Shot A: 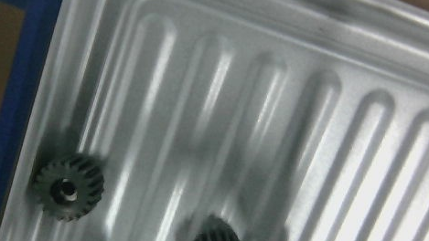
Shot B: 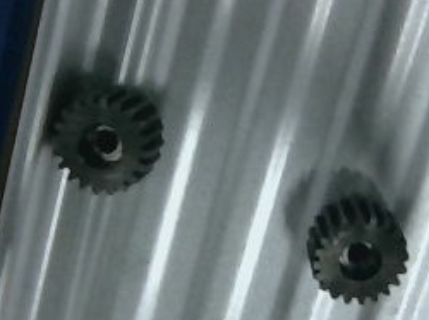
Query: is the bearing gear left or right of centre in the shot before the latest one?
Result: left
